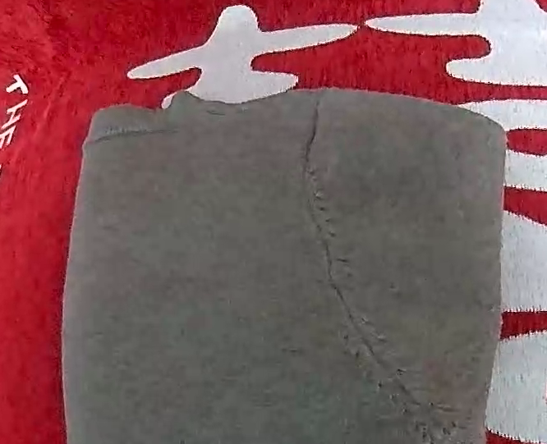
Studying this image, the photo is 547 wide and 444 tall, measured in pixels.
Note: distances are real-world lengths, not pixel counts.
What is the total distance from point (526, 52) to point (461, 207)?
149 millimetres

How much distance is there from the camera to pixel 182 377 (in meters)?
0.22

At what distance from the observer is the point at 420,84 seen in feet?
0.97

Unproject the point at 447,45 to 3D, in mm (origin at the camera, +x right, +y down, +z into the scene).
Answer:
(104, -120, 305)

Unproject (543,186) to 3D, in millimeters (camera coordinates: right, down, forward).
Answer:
(139, -24, 242)

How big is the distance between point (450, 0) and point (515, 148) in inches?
5.43

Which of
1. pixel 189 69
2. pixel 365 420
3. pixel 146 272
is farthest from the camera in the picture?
pixel 189 69

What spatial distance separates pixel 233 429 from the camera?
204 millimetres

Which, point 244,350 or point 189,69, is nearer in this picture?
point 244,350

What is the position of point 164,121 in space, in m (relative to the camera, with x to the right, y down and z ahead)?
(-0.070, -0.064, 0.311)

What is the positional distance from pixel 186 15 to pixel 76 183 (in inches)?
6.09

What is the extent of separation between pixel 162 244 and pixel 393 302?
122 millimetres

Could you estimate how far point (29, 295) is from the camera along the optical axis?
35.1 cm

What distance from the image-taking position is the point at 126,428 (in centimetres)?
22.5

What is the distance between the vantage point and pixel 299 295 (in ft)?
0.70

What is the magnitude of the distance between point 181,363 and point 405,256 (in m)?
0.11

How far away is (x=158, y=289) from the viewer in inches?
9.62

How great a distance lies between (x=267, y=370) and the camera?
20.6 centimetres

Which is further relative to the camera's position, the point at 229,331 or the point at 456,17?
the point at 456,17

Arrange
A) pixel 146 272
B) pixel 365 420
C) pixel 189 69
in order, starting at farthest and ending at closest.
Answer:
pixel 189 69 > pixel 146 272 > pixel 365 420

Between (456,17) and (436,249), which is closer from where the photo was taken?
(436,249)

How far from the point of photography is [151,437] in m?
0.22

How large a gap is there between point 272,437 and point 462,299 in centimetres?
9.7
